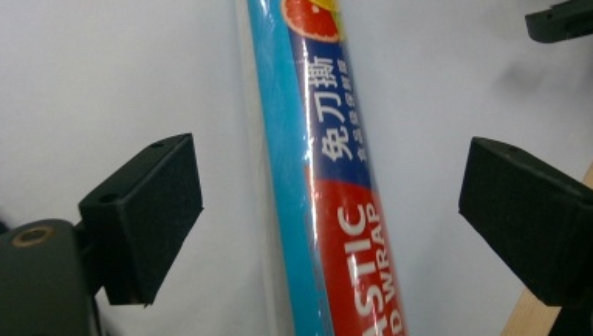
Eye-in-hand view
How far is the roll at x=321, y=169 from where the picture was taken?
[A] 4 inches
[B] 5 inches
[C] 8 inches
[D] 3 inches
B
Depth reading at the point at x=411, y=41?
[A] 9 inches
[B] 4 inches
A
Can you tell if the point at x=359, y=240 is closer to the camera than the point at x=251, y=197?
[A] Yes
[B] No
A
